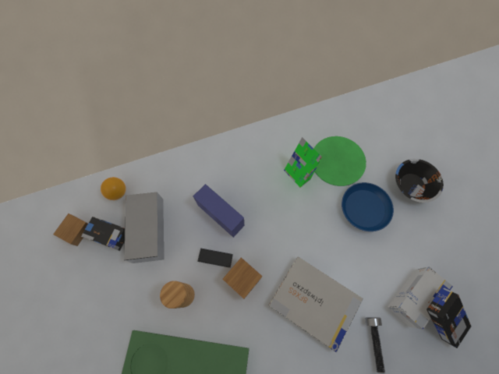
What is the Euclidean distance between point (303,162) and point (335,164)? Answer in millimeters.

About 85 mm

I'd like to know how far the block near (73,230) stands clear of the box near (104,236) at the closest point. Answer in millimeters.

About 6 mm

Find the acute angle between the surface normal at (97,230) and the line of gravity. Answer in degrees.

About 0 deg

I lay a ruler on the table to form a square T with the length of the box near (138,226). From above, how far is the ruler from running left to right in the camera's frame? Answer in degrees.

About 6 deg

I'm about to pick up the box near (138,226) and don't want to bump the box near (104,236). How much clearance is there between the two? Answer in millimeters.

About 6 mm

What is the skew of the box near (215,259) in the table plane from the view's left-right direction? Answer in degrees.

About 10 deg

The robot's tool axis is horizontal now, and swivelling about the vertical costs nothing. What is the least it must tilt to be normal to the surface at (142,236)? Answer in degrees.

About 90 deg

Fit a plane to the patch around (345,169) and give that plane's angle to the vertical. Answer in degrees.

About 90 deg

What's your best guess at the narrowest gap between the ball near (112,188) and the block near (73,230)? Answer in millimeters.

About 49 mm

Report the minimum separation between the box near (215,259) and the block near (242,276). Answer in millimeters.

About 6 mm

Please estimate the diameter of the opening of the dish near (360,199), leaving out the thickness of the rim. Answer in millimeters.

About 83 mm

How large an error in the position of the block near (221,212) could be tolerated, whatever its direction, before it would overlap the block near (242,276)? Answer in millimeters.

About 40 mm

